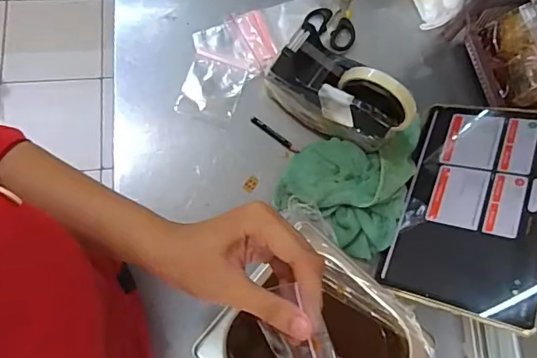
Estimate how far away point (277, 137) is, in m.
0.588
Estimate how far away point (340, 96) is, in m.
0.514
